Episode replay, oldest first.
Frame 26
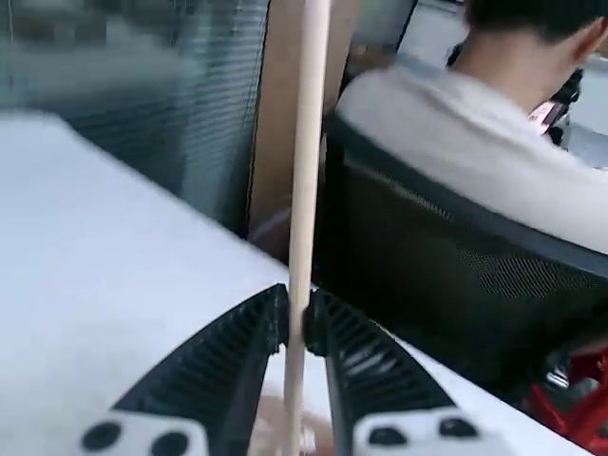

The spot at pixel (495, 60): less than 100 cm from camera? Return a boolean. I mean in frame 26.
true
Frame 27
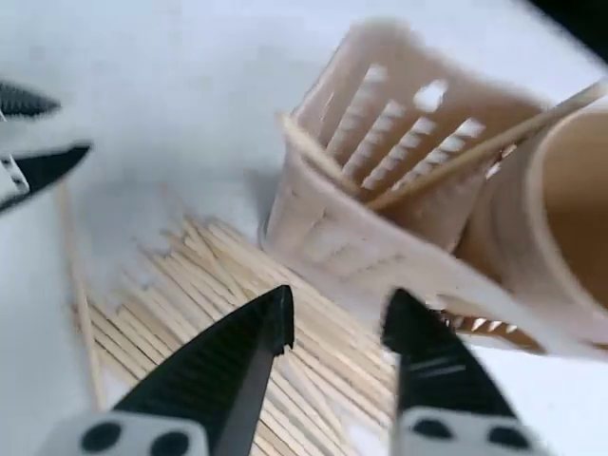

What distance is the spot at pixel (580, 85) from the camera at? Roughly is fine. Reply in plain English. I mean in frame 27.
It's roughly 37 cm from the lens.
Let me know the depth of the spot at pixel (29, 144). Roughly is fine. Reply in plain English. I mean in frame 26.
64 cm from the camera.
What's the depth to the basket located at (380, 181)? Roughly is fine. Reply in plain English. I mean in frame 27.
Roughly 30 cm from the viewpoint.
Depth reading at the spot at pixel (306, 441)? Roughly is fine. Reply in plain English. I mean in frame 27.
Depth: 27 cm.
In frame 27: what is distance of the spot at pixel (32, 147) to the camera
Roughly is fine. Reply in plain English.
Depth: 28 cm.
